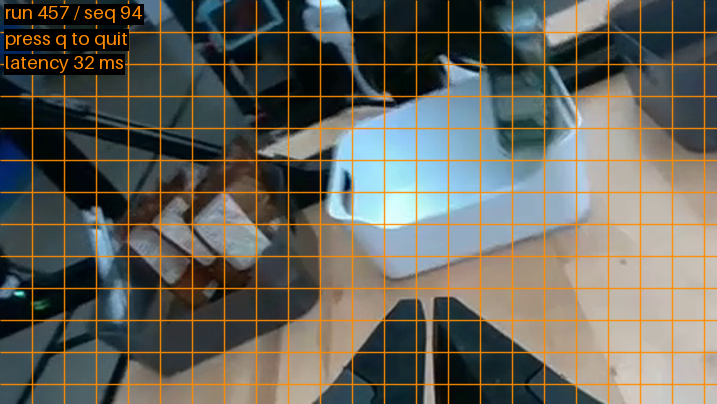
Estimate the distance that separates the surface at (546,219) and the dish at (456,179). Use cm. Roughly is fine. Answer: 12
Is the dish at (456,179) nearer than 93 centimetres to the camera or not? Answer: yep
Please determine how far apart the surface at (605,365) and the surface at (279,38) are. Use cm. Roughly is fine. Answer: 252
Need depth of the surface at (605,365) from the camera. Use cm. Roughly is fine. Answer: 32
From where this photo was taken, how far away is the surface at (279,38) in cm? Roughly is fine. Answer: 262
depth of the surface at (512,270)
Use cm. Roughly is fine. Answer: 40
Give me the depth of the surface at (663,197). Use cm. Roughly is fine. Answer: 39
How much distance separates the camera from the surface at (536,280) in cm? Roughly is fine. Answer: 39
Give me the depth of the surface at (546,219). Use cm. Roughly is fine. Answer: 41
